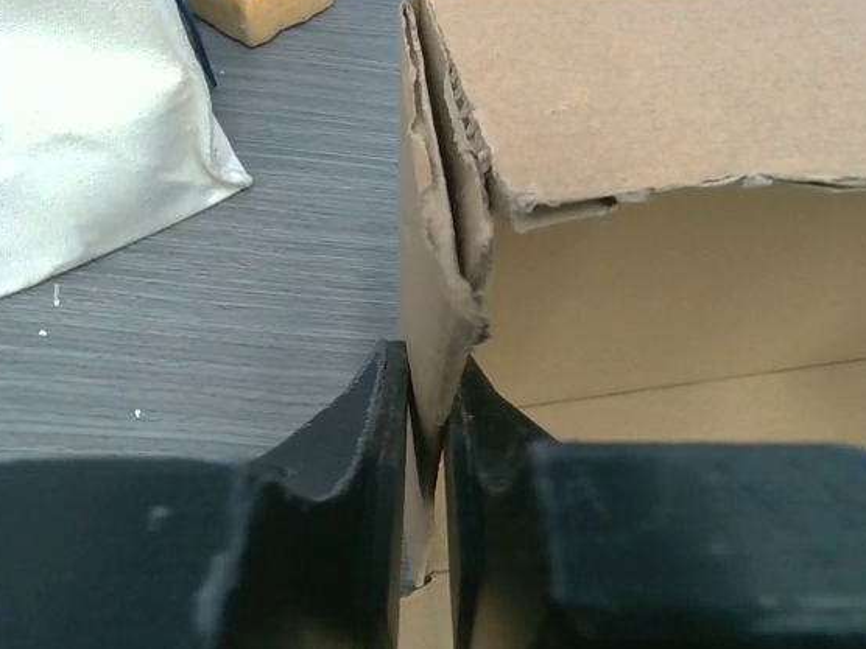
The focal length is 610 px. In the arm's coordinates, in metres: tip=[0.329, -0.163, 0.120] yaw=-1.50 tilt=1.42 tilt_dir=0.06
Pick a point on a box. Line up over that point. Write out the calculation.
Box: pixel (653, 168)
Where the gripper would land: (425, 362)
Gap right in the image ≈ 0.028 m
Gap up in the image ≈ 0.003 m
Image right, in the arm's axes = (cos(yaw), sin(yaw)) = (cos(-1.50), sin(-1.50)) = (0.071, -0.997)
Image up, in the arm's axes = (-sin(yaw), cos(yaw)) = (0.997, 0.071)
Move = gap right × image right + gap up × image up = 0.028 × (0.071, -0.997) + 0.003 × (0.997, 0.071) = (0.005, -0.028) m
Goal = tip + move = (0.329, -0.163) + (0.005, -0.028) = (0.334, -0.191) m
Length of the move = √(0.005² + (-0.028)²) = 0.028 m
Already lined up (within 0.02 m)? 0.028 ≥ 0.02, so no
